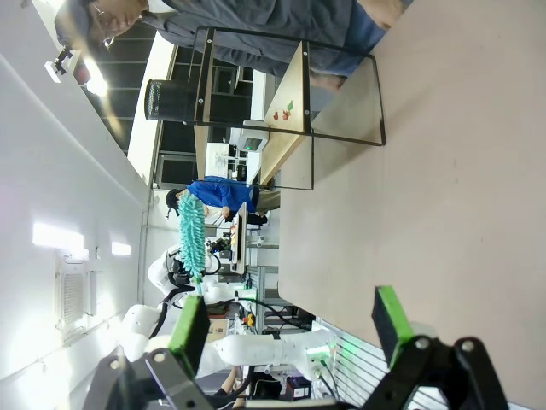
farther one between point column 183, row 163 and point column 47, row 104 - Point column 183, row 163
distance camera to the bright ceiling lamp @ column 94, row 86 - 14 feet
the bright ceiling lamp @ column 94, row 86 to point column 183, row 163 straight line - 7 feet
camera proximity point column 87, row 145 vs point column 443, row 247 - Point column 443, row 247
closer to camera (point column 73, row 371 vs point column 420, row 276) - Point column 420, row 276
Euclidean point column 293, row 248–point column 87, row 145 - 9 feet
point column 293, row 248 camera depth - 4 feet
